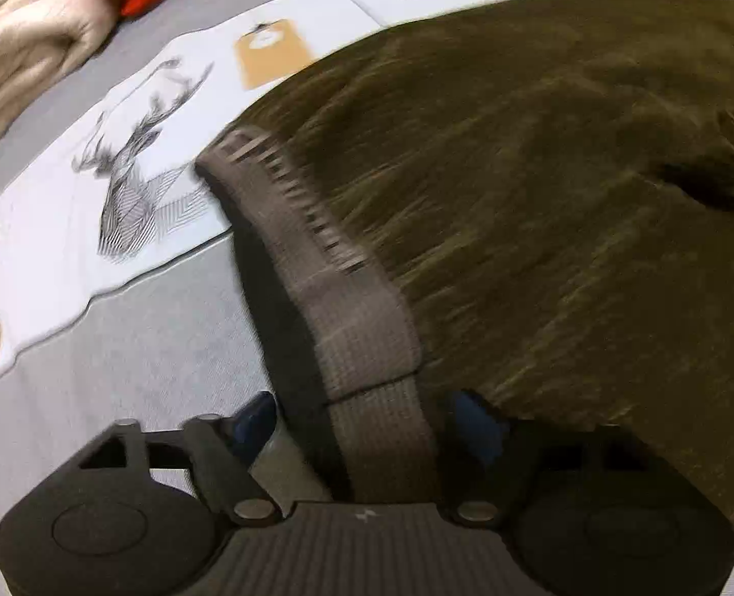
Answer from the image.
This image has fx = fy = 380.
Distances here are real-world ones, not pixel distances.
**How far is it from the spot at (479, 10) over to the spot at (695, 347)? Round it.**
My estimate is 0.28m.

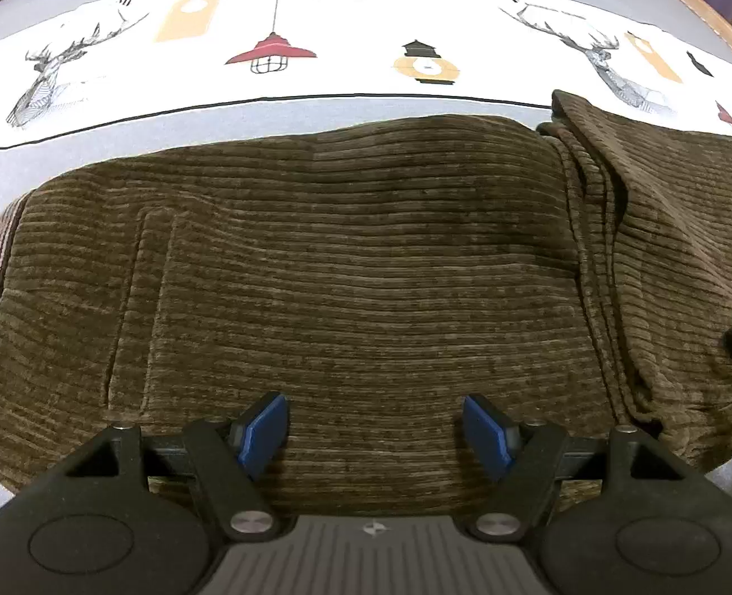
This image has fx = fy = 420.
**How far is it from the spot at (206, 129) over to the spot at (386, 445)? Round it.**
My estimate is 0.24m.

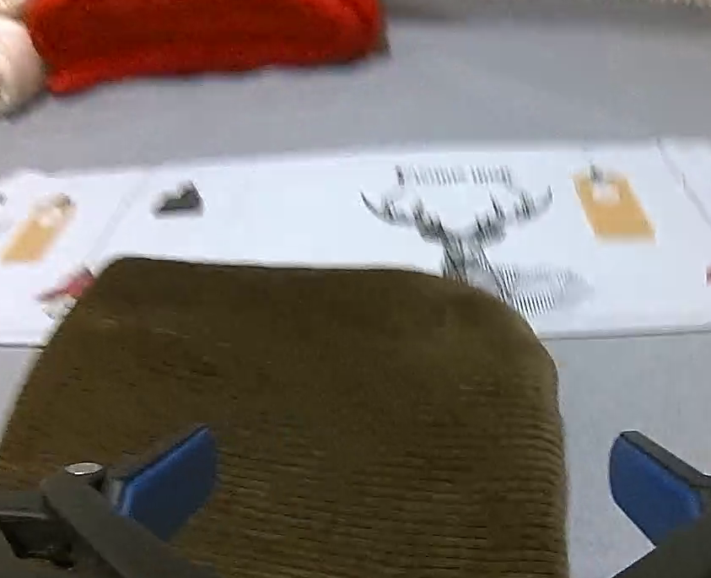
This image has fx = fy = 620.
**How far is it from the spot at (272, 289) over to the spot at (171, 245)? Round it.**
My estimate is 0.22m.

